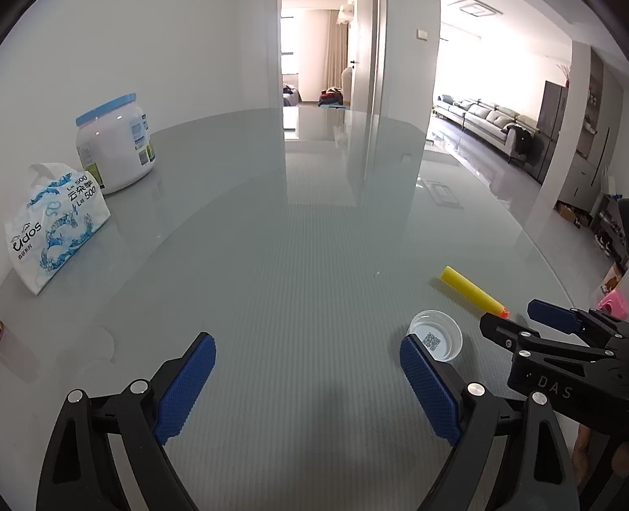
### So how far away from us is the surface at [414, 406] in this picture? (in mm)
125 millimetres, roughly.

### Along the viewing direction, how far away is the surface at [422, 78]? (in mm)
Approximately 1488 millimetres.

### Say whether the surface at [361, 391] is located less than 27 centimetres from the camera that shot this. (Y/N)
Y

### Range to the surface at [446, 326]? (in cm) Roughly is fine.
Estimated at 16 centimetres.

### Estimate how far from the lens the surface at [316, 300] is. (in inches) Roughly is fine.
About 7 inches.

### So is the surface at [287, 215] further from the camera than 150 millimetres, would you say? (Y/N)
Y

